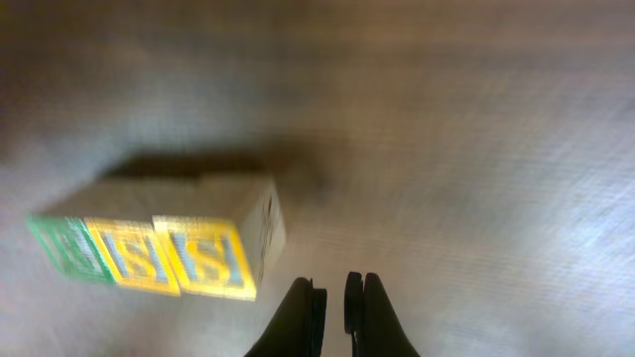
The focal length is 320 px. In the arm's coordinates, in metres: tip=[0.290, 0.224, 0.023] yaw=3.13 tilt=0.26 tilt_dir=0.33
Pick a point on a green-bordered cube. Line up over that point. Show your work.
Green-bordered cube: at (75, 246)
Spot straight below the gripper: (335, 228)
Gap right in the image ≈ -0.093 m
Gap up in the image ≈ -0.004 m
Image right, in the arm's axes = (cos(yaw), sin(yaw)) = (cos(3.13), sin(3.13)) = (-1.000, 0.012)
Image up, in the arm's axes = (-sin(yaw), cos(yaw)) = (-0.012, -1.000)
Move = gap right * image right + gap up * image up = -0.093 * (-1.000, 0.012) + (-0.004) * (-0.012, -1.000) = (0.093, 0.003) m
New position = tip + move = (0.290, 0.224) + (0.093, 0.003) = (0.383, 0.227) m
Length of the move = sqrt(0.093^2 + 0.003^2) = 0.093 m
Already lined up (within 0.02 m)? 0.093 >= 0.02, so no
